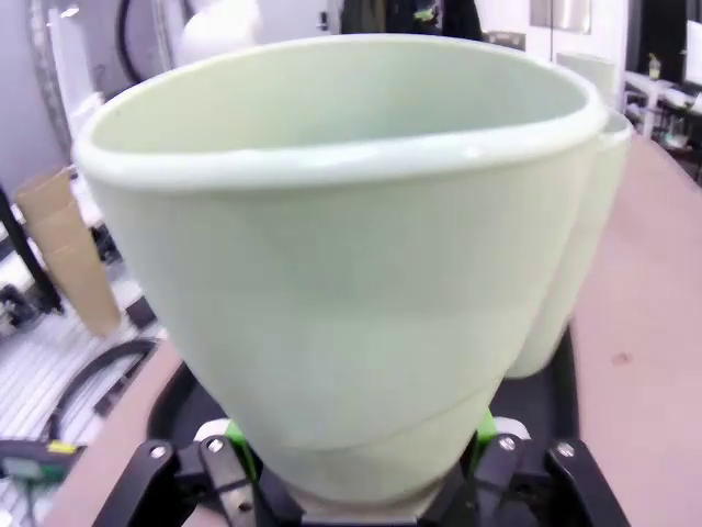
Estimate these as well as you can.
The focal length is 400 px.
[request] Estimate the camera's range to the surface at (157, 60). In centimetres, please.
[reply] 272.5 cm.
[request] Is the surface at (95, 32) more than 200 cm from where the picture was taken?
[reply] Yep.
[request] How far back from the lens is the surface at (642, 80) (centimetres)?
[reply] 210.1 cm.
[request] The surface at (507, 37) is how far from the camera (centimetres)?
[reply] 298.7 cm.
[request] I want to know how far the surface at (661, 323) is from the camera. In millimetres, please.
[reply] 257 mm.
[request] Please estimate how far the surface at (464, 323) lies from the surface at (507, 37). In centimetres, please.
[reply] 390.9 cm.
